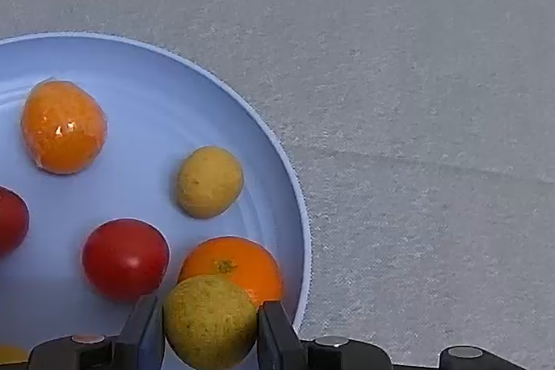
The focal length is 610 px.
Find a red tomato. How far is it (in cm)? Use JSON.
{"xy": [126, 258], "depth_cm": 21.6}
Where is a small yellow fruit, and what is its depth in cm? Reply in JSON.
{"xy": [208, 181], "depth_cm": 24.0}
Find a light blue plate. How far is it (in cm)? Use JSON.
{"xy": [265, 147], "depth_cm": 24.9}
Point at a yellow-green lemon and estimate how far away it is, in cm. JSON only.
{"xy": [211, 323], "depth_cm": 13.5}
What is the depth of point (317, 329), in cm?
23.1
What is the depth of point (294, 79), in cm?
29.8
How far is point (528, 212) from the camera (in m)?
0.27
